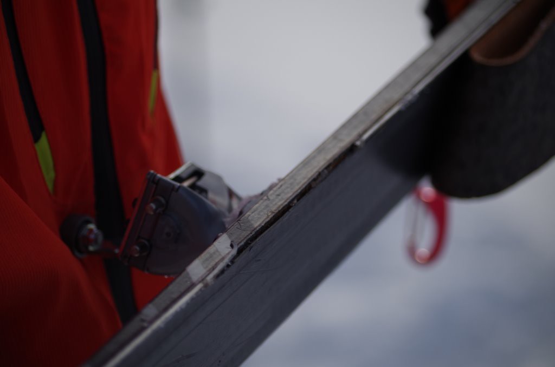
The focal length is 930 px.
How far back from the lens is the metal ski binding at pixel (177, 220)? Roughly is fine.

~588 mm.

